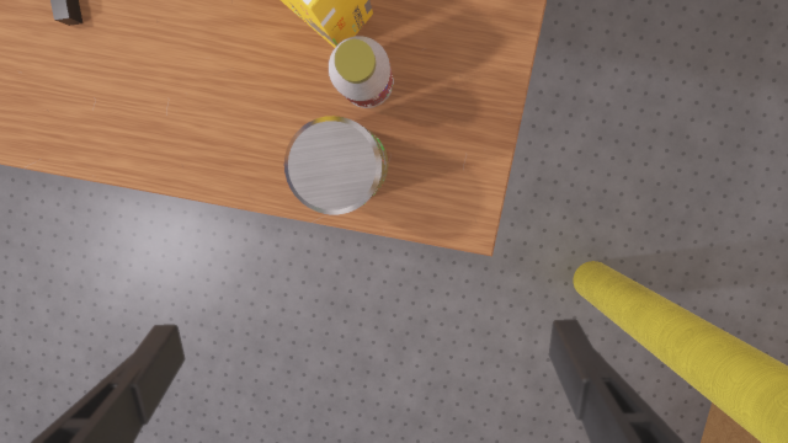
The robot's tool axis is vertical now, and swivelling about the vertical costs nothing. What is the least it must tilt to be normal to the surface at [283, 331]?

roughly 0°

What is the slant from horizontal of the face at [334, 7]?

roughly 90°

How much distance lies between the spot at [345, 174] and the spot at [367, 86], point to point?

roughly 0.07 metres

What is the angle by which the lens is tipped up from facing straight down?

roughly 7°

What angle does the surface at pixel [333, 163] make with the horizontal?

roughly 0°

